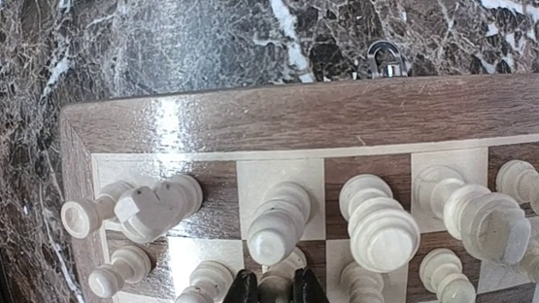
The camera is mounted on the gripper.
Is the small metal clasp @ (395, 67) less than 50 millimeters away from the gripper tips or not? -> No.
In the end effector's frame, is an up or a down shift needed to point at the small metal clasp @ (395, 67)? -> Up.
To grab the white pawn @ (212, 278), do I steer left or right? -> left
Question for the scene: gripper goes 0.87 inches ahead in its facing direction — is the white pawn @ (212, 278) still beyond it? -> No.
